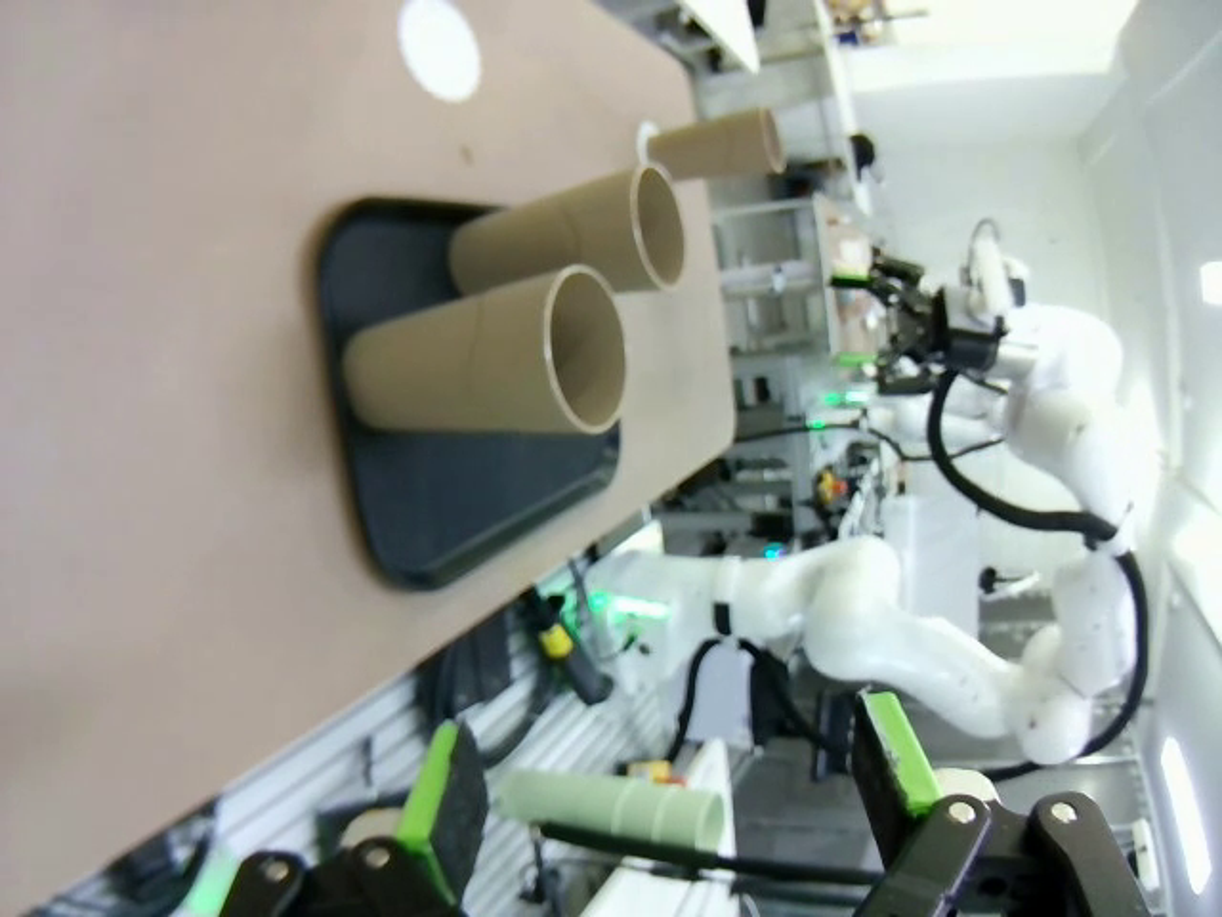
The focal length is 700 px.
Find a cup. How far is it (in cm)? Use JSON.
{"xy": [524, 354], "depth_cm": 32.0}
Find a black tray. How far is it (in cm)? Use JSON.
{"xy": [443, 497], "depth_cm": 48.3}
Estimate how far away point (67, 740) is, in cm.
23.4
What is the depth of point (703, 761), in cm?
116.7
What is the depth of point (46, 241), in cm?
23.1
